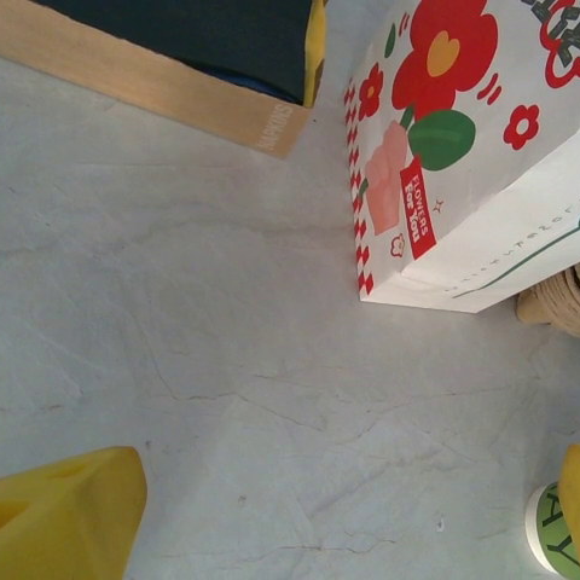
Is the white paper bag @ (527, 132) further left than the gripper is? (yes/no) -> No
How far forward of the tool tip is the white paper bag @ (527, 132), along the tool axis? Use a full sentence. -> The remaining forward travel before the fingers are even with the white paper bag @ (527, 132) is 162 mm.
